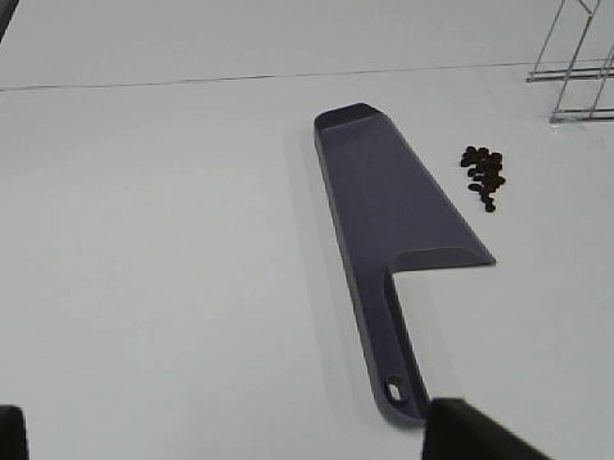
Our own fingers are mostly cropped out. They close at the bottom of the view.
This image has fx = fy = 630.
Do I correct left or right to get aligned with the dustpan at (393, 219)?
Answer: right
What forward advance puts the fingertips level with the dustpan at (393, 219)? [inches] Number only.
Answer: 15.5
